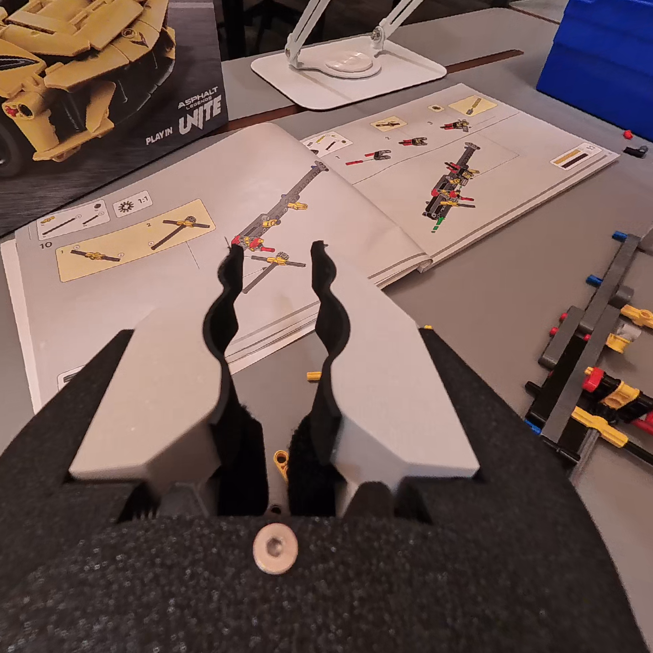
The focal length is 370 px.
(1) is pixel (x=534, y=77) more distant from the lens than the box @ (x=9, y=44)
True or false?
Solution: True.
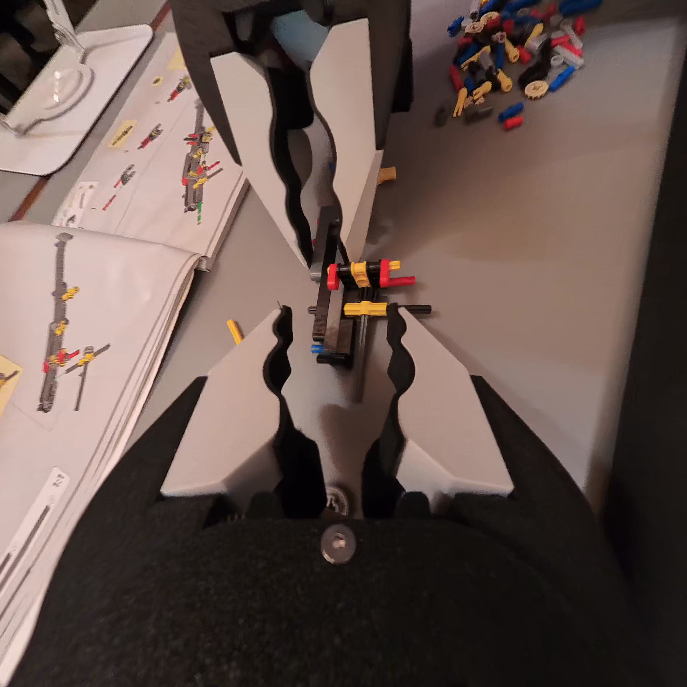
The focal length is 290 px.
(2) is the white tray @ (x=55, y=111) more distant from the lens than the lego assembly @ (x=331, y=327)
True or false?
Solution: True.
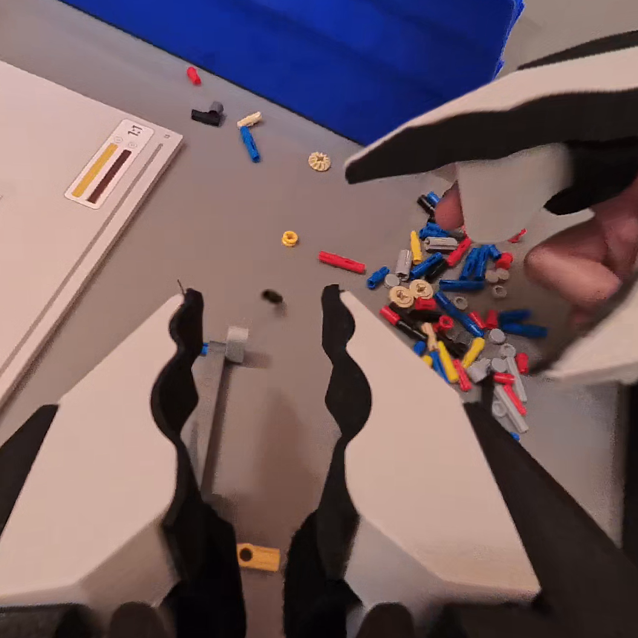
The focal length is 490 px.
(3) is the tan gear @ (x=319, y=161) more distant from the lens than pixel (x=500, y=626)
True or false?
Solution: True.
